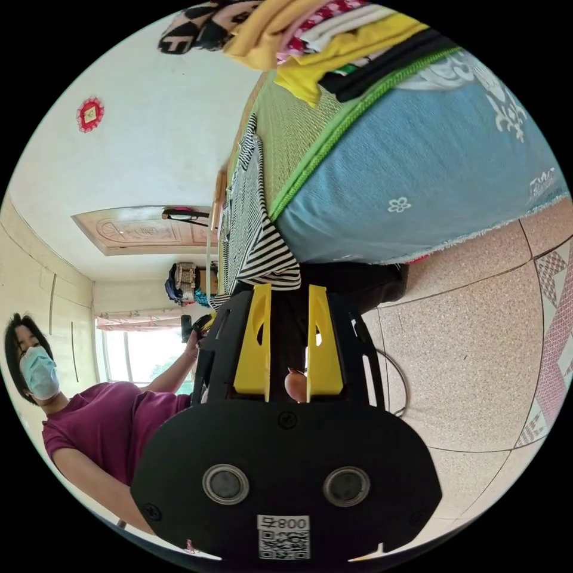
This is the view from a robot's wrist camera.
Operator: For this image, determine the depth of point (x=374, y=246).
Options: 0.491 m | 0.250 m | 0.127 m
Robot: 0.250 m
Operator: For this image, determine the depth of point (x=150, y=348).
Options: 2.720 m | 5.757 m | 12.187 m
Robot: 2.720 m
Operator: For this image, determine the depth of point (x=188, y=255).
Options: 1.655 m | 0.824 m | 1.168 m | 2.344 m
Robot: 2.344 m
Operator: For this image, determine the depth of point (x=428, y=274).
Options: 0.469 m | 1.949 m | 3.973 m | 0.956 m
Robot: 0.469 m
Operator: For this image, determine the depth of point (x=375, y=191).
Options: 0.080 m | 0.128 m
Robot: 0.128 m
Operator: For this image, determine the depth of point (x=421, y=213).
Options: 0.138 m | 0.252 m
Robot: 0.138 m
